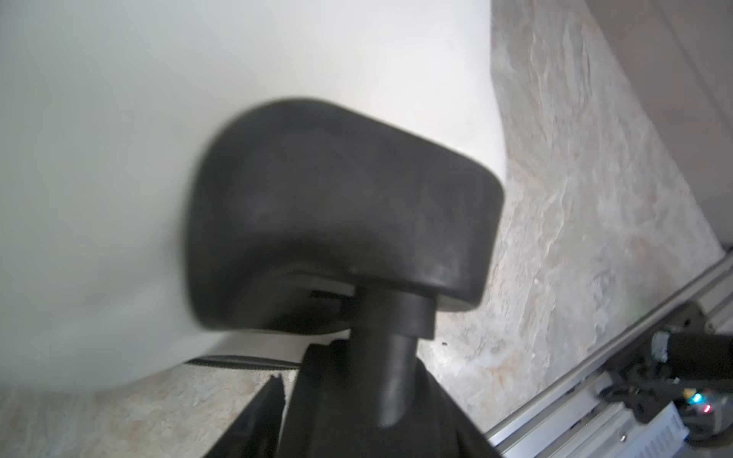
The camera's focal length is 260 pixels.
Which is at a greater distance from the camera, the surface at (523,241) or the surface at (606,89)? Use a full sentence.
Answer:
Comparing how far the surface at (523,241) and the surface at (606,89) are from the camera, the farther is the surface at (606,89).
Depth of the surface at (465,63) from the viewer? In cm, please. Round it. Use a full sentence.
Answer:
From where the picture was taken, the surface at (465,63) is about 7 centimeters away.
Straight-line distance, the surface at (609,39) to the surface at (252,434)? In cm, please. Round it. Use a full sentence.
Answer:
The distance separating the surface at (609,39) and the surface at (252,434) is roughly 80 centimeters.
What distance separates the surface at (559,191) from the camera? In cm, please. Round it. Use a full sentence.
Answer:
From where the picture was taken, the surface at (559,191) is about 38 centimeters away.
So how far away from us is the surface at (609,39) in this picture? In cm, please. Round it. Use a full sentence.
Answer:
The range from the camera to the surface at (609,39) is 50 centimeters.
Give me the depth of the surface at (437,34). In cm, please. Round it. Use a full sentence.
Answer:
In camera coordinates, the surface at (437,34) has a depth of 7 centimeters.
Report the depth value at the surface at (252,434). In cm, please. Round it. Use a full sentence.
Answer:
The depth at the surface at (252,434) is 7 centimeters.
